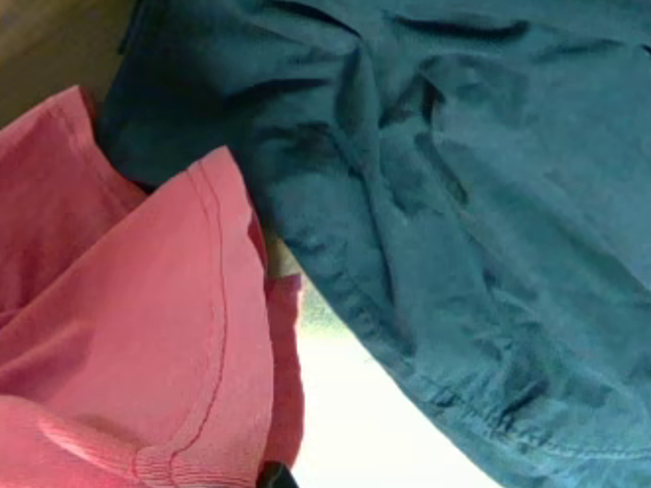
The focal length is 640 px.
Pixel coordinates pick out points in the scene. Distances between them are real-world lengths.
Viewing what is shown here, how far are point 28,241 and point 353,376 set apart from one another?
19.0cm

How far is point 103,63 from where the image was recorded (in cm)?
30.6

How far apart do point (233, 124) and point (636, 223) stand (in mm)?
177

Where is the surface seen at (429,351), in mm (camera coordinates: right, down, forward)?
(50, 53, 318)

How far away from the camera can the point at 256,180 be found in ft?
0.975

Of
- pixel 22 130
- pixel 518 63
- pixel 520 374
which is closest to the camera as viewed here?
pixel 518 63

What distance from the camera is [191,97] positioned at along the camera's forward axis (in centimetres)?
30.7

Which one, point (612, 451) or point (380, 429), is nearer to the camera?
point (612, 451)

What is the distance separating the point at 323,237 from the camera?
322 millimetres

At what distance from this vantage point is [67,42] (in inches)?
11.85

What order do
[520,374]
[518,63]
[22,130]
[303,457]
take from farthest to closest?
[303,457], [520,374], [22,130], [518,63]

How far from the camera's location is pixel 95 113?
307 mm

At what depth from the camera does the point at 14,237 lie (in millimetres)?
303

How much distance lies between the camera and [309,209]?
31.0cm

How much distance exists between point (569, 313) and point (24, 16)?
29.3cm

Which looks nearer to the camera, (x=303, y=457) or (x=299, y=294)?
(x=299, y=294)

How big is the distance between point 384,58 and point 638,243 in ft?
0.430

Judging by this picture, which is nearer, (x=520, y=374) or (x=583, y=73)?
(x=583, y=73)

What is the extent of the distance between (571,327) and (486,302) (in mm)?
40

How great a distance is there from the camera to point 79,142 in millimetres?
302

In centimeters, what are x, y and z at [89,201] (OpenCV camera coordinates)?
(-11.7, -2.1, 30.6)

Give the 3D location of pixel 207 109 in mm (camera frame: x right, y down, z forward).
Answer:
(-58, -65, 309)

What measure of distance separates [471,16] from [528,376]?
18.1cm
